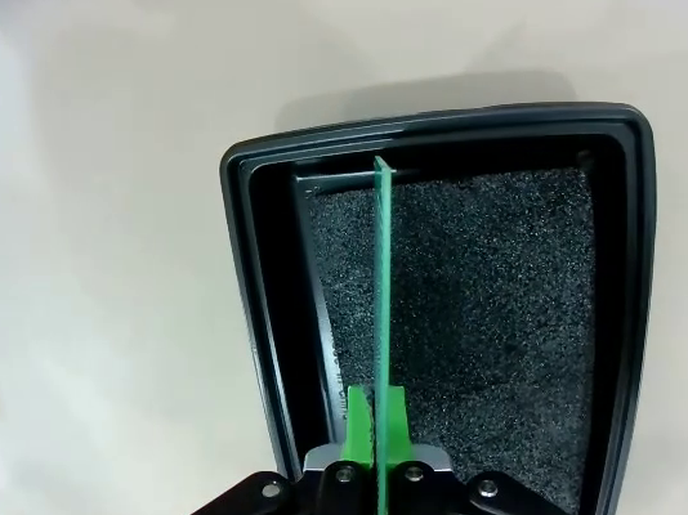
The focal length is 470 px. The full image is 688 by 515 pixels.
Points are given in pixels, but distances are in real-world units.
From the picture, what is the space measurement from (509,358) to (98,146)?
0.220 meters

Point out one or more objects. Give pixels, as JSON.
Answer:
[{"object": "PCB", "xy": [382, 301]}]

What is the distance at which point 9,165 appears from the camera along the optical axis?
0.246 metres

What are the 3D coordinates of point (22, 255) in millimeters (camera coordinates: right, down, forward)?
(-214, -5, 258)

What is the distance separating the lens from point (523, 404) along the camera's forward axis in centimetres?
15.9

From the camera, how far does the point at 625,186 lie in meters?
0.123

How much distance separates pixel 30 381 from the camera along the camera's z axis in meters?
0.289

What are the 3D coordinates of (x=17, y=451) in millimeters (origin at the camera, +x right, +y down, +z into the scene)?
(-309, 175, 332)

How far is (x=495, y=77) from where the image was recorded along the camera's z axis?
154mm

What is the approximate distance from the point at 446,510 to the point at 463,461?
0.085m

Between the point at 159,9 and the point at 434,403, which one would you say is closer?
the point at 434,403

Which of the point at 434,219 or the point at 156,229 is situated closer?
the point at 434,219

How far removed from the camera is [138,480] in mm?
270

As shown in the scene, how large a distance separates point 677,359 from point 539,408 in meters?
0.065

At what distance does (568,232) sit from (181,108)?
0.169 metres

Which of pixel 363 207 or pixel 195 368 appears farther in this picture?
pixel 195 368

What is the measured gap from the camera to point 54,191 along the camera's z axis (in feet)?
0.768

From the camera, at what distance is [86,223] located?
23.0cm
